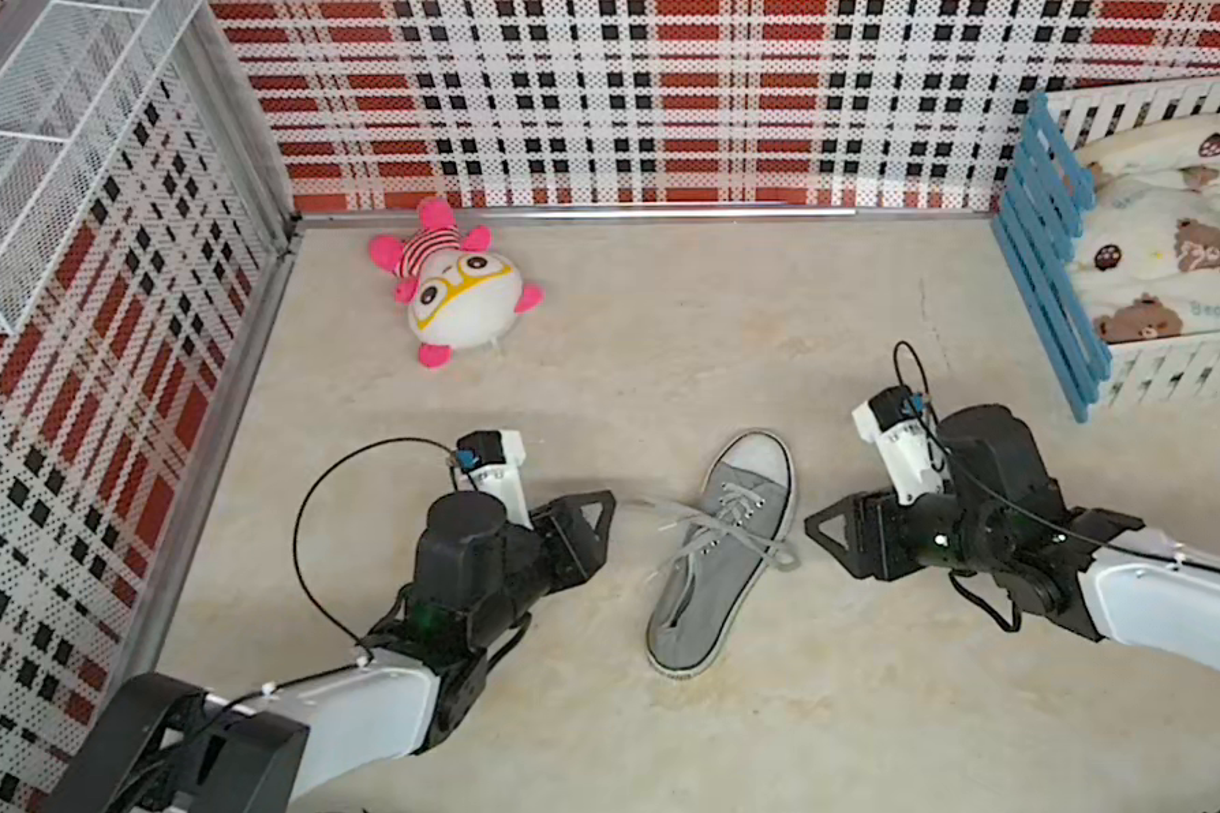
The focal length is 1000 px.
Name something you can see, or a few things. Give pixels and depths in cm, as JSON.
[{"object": "grey canvas sneaker", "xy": [749, 494], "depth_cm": 94.4}, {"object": "grey shoelace", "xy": [734, 509], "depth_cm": 92.9}, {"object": "white pink plush toy", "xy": [456, 289], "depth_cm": 106.0}, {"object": "blue white slatted crate", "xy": [1144, 375], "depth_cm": 102.1}, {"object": "white printed cloth bundle", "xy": [1178, 232], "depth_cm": 106.4}]
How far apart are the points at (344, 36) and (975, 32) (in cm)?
69.3
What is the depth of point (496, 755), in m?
0.843
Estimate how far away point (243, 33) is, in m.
1.097
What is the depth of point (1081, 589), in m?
0.635
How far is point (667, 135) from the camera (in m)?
1.218
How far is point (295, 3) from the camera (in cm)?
106.2
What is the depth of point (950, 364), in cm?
109.6
